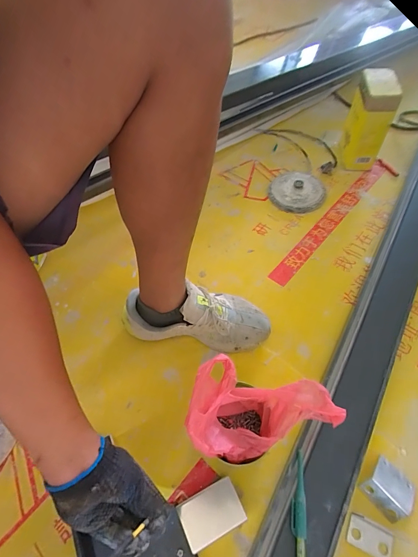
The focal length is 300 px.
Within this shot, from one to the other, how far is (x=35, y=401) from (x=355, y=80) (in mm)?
1009

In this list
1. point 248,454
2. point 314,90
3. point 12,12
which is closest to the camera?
point 12,12

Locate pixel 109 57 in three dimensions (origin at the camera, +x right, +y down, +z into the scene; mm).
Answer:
(-76, -170, 230)

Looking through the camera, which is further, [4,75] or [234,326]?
[234,326]

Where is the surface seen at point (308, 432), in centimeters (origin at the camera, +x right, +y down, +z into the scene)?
(15.7, 24.3, 47.3)

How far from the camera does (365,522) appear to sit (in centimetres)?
43.5

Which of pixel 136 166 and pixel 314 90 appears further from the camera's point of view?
pixel 314 90

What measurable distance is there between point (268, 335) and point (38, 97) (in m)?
0.488

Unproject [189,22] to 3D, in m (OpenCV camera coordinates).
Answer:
(-0.013, -0.170, 0.199)

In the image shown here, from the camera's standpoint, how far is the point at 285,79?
2.495 ft

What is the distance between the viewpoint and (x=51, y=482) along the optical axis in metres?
0.327

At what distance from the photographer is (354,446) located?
0.455 m

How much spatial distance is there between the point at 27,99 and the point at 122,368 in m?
0.473

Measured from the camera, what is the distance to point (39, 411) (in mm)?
313

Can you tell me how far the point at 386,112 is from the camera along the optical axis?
2.170 feet

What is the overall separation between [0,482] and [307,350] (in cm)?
58.9

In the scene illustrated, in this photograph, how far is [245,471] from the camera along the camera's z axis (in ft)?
1.605

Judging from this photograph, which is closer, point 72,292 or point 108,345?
point 108,345

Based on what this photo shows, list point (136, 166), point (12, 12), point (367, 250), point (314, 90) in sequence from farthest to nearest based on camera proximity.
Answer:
point (314, 90) → point (367, 250) → point (136, 166) → point (12, 12)

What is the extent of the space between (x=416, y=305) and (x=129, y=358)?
0.585 meters

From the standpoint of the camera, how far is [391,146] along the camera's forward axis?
0.843m

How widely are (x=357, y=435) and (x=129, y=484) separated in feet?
1.107

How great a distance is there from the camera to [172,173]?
324 mm
